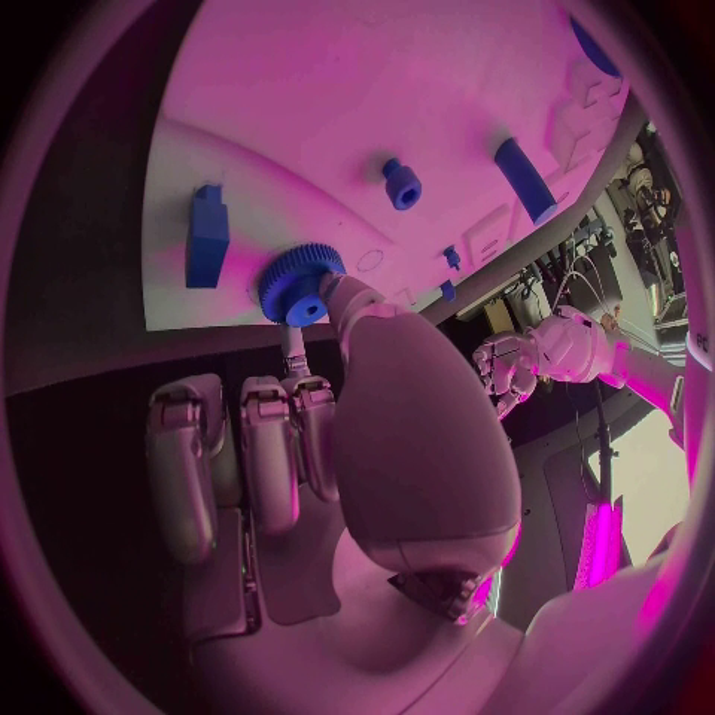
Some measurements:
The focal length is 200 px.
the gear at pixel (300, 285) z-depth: 12.5 cm.
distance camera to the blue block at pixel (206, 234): 5.1 cm.
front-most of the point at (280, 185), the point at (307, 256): The point at (280, 185).
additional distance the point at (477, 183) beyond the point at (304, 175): 3.7 cm.
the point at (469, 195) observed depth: 12.1 cm.
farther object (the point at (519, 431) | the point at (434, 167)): The point at (519, 431).
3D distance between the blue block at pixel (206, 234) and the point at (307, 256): 6.6 cm.
